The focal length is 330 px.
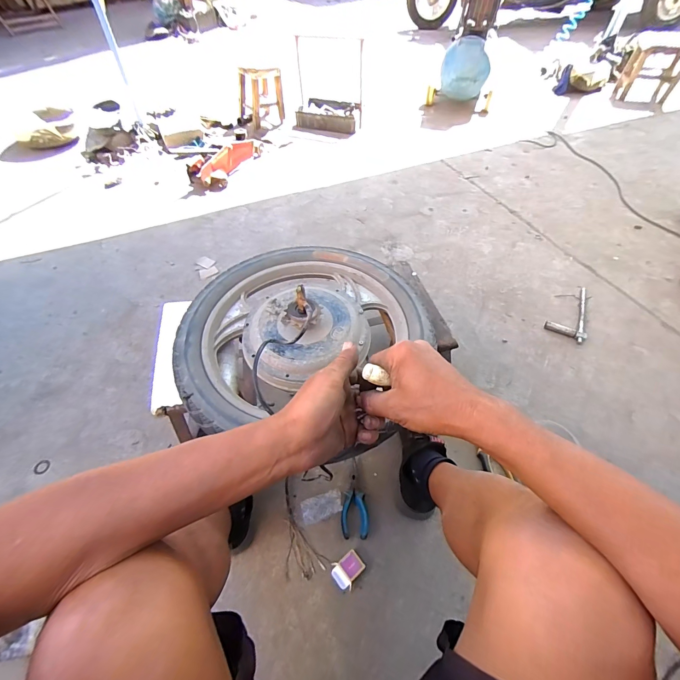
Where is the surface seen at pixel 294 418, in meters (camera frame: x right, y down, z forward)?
(-0.039, 0.067, 0.285)

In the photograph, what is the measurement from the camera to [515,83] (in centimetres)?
193.1

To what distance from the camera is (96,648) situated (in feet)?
0.623

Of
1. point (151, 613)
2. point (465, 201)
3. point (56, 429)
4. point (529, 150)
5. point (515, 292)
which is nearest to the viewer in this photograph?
point (151, 613)

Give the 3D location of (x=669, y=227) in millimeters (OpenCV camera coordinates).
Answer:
(1178, -400, 1188)

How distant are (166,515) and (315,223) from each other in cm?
117.2

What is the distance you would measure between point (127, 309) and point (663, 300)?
1.608 metres

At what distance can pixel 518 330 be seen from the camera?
971 mm

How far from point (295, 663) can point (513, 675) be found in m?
0.475

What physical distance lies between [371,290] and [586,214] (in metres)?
1.136

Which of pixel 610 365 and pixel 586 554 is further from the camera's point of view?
pixel 610 365

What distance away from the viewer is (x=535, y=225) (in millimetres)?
1238

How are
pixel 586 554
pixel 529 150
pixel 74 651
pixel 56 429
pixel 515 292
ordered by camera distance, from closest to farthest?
pixel 74 651 < pixel 586 554 < pixel 56 429 < pixel 515 292 < pixel 529 150

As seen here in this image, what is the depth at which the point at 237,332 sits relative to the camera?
0.583 meters

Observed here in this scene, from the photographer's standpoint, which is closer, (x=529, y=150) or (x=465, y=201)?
(x=465, y=201)

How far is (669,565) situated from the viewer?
0.685 ft

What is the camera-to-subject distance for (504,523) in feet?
0.993

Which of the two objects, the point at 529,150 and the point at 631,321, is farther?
the point at 529,150

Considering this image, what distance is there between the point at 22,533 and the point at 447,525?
1.377 feet

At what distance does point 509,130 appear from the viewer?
5.470ft

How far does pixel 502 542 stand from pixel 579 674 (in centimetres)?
8.3

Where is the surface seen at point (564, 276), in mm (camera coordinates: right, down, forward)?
(729, -207, 1082)

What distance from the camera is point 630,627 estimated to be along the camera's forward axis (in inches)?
8.44
